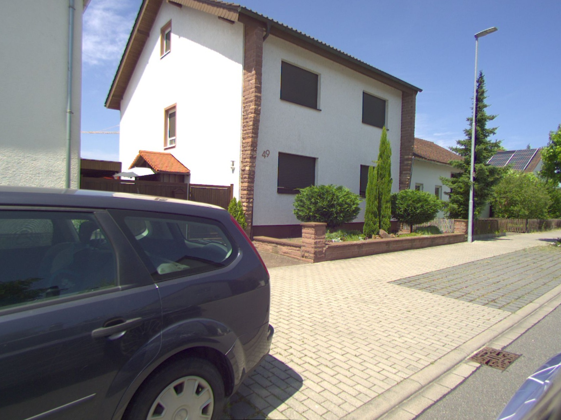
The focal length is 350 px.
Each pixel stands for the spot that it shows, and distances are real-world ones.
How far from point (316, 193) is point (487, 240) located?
350 inches

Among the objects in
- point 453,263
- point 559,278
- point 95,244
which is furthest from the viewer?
point 453,263

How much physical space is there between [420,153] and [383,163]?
6.05 metres

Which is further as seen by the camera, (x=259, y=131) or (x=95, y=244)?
(x=259, y=131)

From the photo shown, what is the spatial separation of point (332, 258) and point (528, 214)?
68.0 ft

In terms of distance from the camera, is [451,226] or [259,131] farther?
[451,226]

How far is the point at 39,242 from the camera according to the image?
2.64 metres

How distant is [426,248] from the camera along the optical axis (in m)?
11.6

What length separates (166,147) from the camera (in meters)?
14.3

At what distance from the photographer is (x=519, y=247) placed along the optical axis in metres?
12.6

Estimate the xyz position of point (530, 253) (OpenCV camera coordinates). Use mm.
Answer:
(7751, 1305, 11346)

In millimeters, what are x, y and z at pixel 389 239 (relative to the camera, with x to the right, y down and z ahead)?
(3129, 814, 10290)

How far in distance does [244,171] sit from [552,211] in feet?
89.0

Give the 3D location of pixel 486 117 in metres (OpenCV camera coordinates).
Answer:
(8.35, -3.64, 14.65)

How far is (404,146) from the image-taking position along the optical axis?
16423 mm

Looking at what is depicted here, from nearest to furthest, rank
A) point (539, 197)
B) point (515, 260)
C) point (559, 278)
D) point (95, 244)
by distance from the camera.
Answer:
point (95, 244), point (559, 278), point (515, 260), point (539, 197)

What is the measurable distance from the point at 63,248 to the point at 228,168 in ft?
28.1

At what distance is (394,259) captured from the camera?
355 inches

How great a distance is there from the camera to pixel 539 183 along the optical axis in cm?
2674

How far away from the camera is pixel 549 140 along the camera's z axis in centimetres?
1503

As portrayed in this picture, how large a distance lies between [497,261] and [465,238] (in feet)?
16.5

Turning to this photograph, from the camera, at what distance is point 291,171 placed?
12.0 m

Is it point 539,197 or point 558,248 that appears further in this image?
point 539,197
